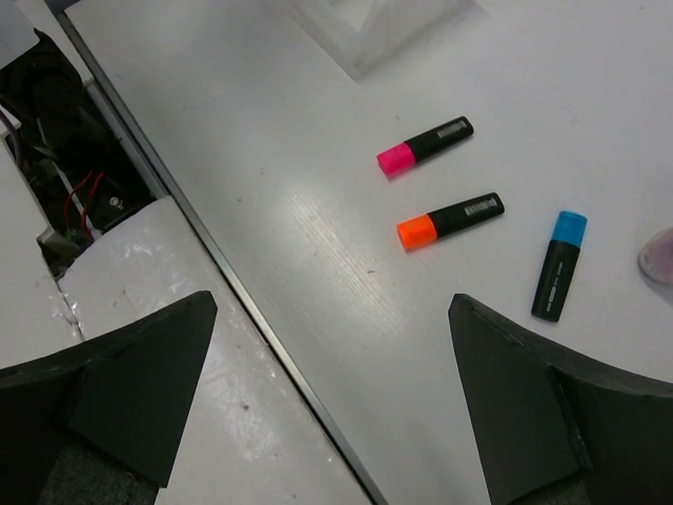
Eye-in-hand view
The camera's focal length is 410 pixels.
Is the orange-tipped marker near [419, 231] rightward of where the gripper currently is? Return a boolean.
true

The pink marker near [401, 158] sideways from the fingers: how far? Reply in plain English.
The side offset from the fingertips to the pink marker near [401, 158] works out to 6.0 cm right.

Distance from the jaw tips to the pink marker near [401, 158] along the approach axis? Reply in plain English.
The approach depth from the fingertips to the pink marker near [401, 158] is about 26.2 cm.

